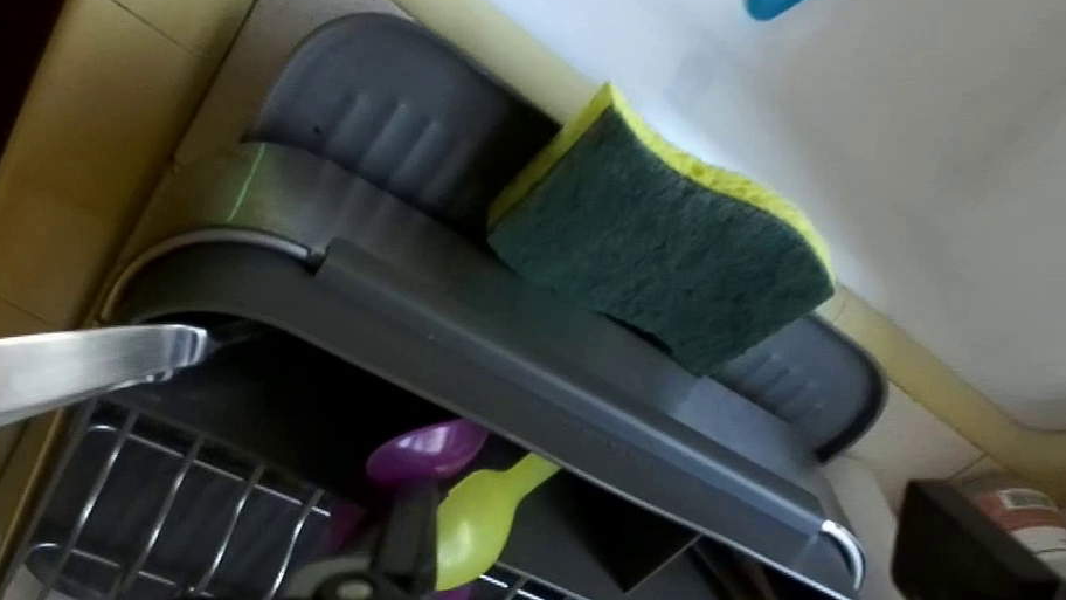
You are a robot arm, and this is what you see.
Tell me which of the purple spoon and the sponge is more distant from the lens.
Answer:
the sponge
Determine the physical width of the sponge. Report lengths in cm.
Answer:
approx. 6.9 cm
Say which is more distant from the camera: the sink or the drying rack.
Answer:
the sink
